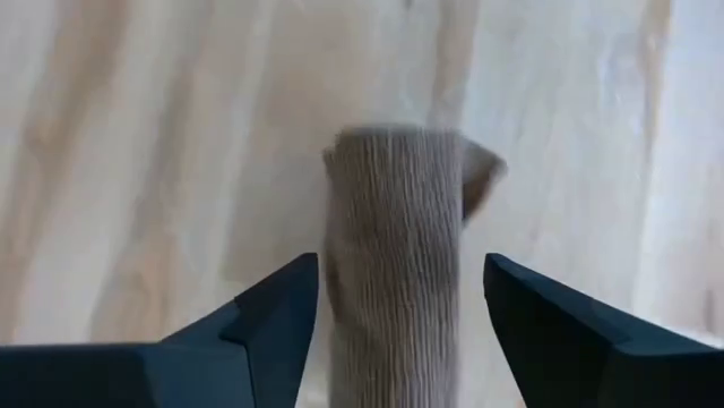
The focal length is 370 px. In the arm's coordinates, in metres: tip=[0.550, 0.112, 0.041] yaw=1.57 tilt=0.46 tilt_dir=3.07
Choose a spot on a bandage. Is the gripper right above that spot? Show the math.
Bandage: at (396, 249)
Going straight down, the gripper lands at: (404, 267)
Offset right in the picture ≈ -0.002 m
Offset up in the picture ≈ 0.005 m
Picture right, in the arm's axes = (cos(yaw), sin(yaw)) = (cos(1.57), sin(1.57)) = (0.001, 1.000)
Picture up, in the arm's axes = (-sin(yaw), cos(yaw)) = (-1.000, 0.001)
Move = offset right × picture right + offset up × picture up = -0.002 × (0.001, 1.000) + 0.005 × (-1.000, 0.001) = (-0.005, -0.002) m
Goal = tip + move = (0.550, 0.112) + (-0.005, -0.002) = (0.545, 0.110) m
Length of the move = √((-0.005)² + (-0.002)²) = 0.005 m
Lined up (within 0.02 m)? 0.005 < 0.02, so yes
